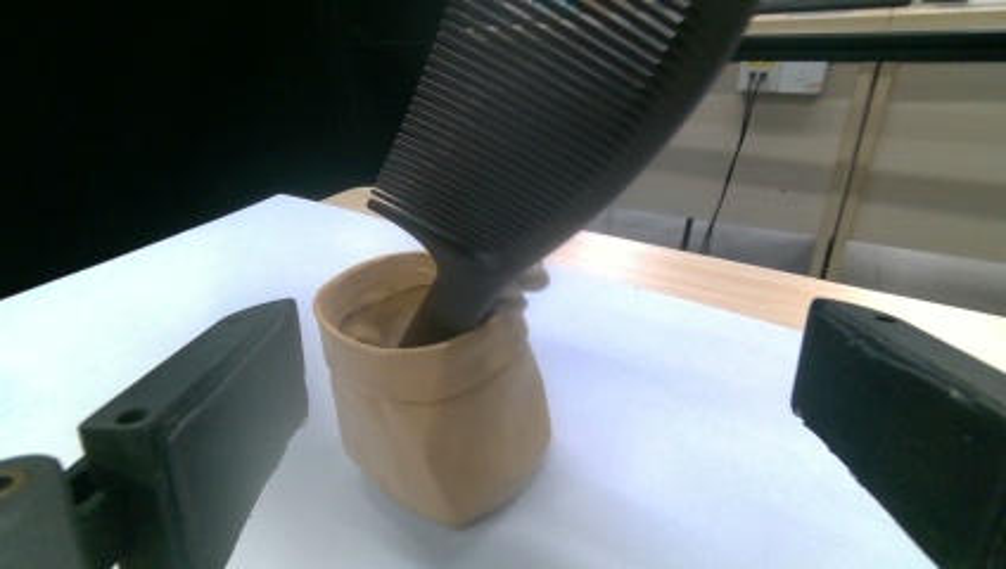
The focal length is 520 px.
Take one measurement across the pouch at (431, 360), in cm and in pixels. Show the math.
Physical size ≈ 10.6 cm
Edges: (408, 253), (467, 524)
Apparent size = √((467 - 408)² + (524 - 253)²) = 277 px
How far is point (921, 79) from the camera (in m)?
1.017
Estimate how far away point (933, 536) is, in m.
0.067
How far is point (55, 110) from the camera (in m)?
0.759
